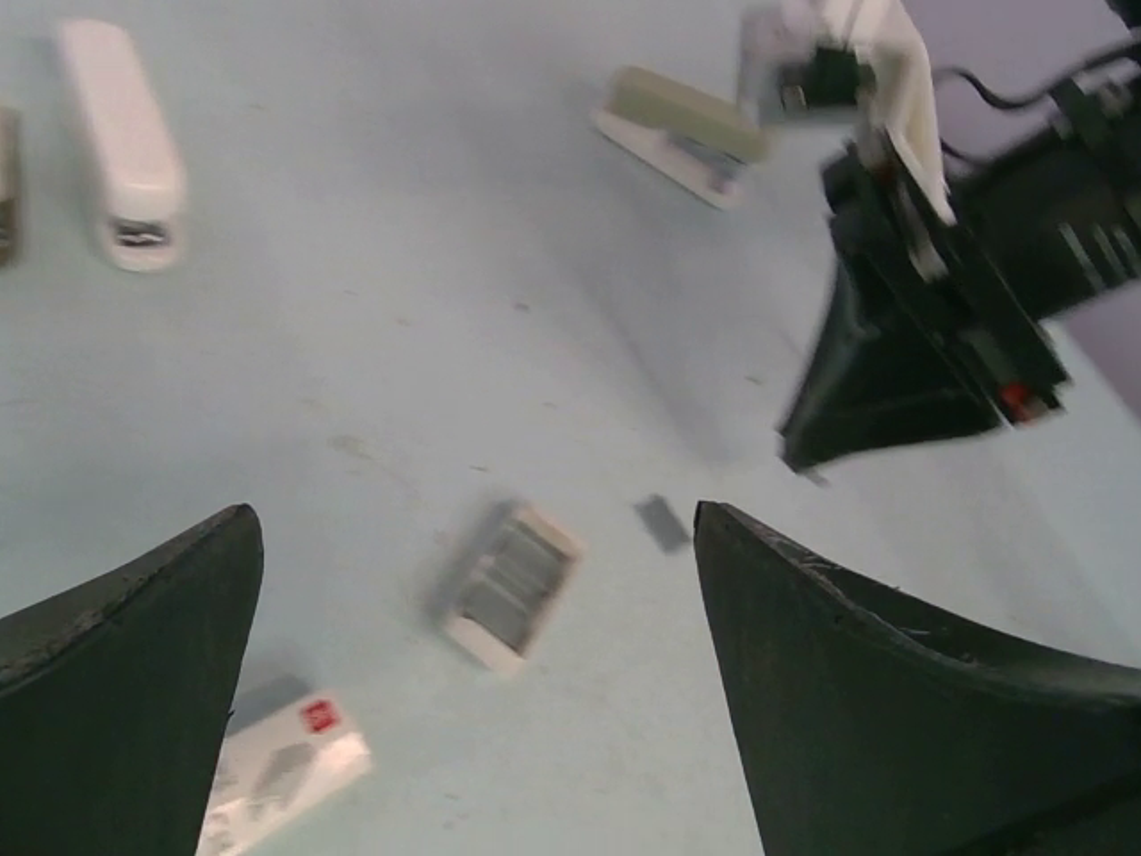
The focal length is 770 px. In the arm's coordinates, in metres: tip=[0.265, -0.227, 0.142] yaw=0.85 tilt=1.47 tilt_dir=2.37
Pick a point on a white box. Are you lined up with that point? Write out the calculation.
White box: pixel (295, 758)
Going straight down, the gripper lands at: (325, 690)
Gap right in the picture ≈ -0.010 m
Gap up in the picture ≈ -0.025 m
Picture right, in the arm's axes = (cos(yaw), sin(yaw)) = (cos(0.85), sin(0.85)) = (0.660, 0.751)
Picture up, in the arm's axes = (-sin(yaw), cos(yaw)) = (-0.751, 0.660)
Move = gap right · picture right + gap up · picture up = -0.010 · (0.660, 0.751) + (-0.025) · (-0.751, 0.660) = (0.012, -0.024) m
Target = tip + move = (0.265, -0.227) + (0.012, -0.024) = (0.277, -0.251) m
Length of the move = √(0.012² + (-0.024)²) = 0.027 m
Lined up (within 0.02 m)? 0.027 ≥ 0.02, so no
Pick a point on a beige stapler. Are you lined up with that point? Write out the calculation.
Beige stapler: pixel (673, 123)
Going straight down, the gripper lands at: (325, 690)
Gap right in the picture ≈ 0.166 m
Gap up in the picture ≈ 0.339 m
Picture right, in the arm's axes = (cos(yaw), sin(yaw)) = (cos(0.85), sin(0.85)) = (0.660, 0.751)
Picture up, in the arm's axes = (-sin(yaw), cos(yaw)) = (-0.751, 0.660)
Move = gap right · picture right + gap up · picture up = 0.166 · (0.660, 0.751) + 0.339 · (-0.751, 0.660) = (-0.145, 0.348) m
Target = tip + move = (0.265, -0.227) + (-0.145, 0.348) = (0.120, 0.121) m
Length of the move = √((-0.145)² + 0.348²) = 0.377 m
Lined up (within 0.02 m)? 0.377 ≥ 0.02, so no
